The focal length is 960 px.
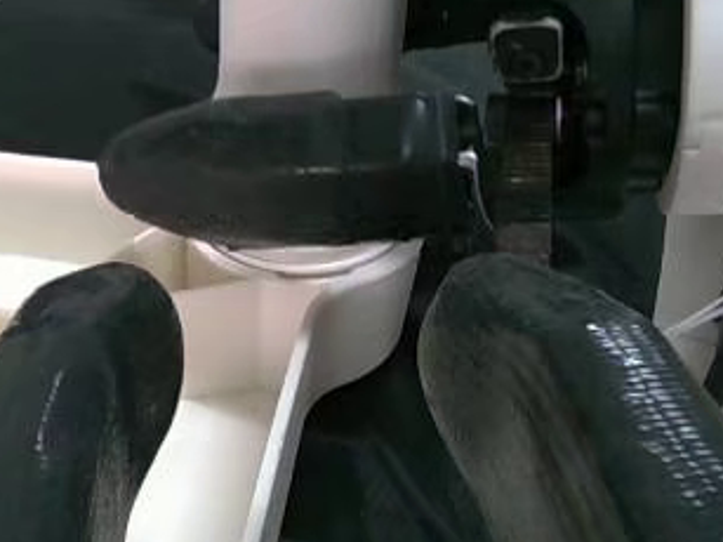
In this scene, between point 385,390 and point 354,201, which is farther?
point 385,390

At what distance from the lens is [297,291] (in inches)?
8.25

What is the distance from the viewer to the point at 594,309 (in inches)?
3.10

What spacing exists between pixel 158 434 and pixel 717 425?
5.2cm

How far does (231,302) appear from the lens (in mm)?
210

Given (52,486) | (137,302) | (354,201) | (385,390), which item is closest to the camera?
(52,486)

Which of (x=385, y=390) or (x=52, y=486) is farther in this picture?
(x=385, y=390)

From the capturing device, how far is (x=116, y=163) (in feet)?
0.62

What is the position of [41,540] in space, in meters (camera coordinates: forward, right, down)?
(0.058, -0.020, 0.017)

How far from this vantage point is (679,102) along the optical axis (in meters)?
0.18

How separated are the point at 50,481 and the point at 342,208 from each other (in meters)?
0.12

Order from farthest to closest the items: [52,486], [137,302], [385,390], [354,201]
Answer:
1. [385,390]
2. [354,201]
3. [137,302]
4. [52,486]

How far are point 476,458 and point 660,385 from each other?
0.02m

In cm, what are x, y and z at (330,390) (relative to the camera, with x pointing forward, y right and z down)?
(23.6, -0.9, 2.9)

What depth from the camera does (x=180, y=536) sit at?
200mm

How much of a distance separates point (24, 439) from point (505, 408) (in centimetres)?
3.8

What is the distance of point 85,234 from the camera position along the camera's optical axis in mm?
227

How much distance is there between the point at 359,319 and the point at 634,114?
7.4 centimetres

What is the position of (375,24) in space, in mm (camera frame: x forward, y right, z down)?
(194, 2, -50)

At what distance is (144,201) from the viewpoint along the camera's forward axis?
19.1 cm

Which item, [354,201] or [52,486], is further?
[354,201]

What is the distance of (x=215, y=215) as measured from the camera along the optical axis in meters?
0.18

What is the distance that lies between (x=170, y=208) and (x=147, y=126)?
0.02 m
